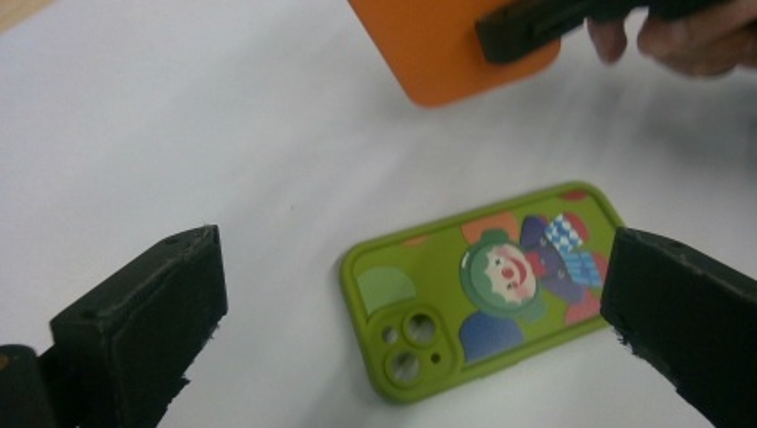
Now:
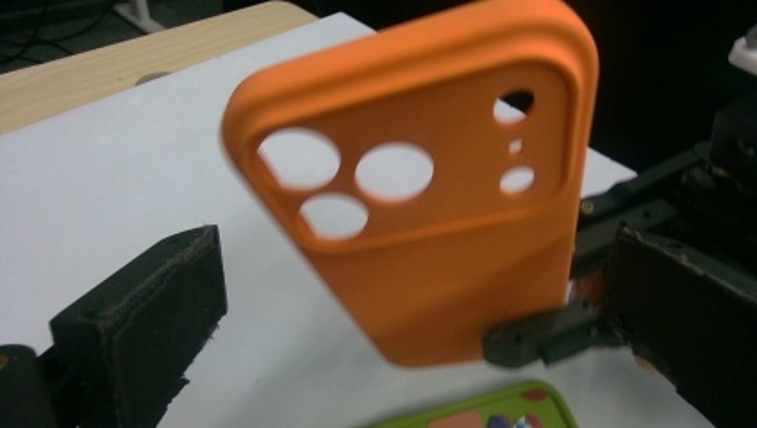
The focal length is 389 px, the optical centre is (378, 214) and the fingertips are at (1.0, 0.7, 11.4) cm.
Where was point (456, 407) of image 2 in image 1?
[489, 210]
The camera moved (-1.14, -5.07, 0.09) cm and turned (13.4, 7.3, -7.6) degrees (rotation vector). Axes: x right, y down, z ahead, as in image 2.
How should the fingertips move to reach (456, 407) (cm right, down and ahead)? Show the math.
Match in image 1: (489, 210)
Lens distortion: small
Corrected for the turn = (489, 210) rotated by (-13.4, -7.3, 7.6) degrees = (433, 313)
Parallax in y = 313 - 407 = -94 px
Pixels from centre = 313 - 214 = 99 px
Depth = (focal length * move down - pixels from centre * move ahead) / parallax = (389 * (-5.07) - 99 * 0.09) / (-94) = (-1972.23 - 8.91) / (-94) = -1981.14 / (-94) = 21.1 cm
Right of the camera = (x - centre x) * depth / focal length = (456 - 378) * 21.1 / 389 = 4.2 cm
Down from the camera = (y - centre y) * depth / focal length = (407 - 214) * 21.1 / 389 = 10.5 cm
Offset = (right, down, depth) - fingertips = (4.2, 10.5, 21.1) - (1.0, 0.7, 11.4) = (3.2, 9.8, 9.7) cm
Is that point where the fingertips would close? no
